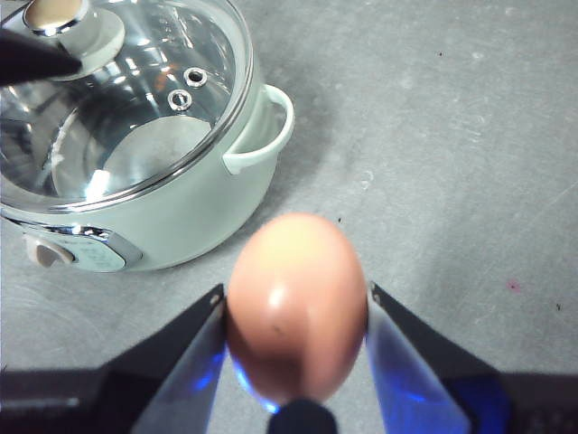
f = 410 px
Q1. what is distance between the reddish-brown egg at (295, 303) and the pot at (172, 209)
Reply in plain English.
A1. The distance is about 20.9 centimeters.

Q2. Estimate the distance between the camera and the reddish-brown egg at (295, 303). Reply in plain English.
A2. Depth: 10.3 centimeters.

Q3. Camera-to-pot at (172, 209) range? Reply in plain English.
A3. I'd say 29.1 centimeters.

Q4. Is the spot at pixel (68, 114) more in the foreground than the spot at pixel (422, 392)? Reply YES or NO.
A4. NO

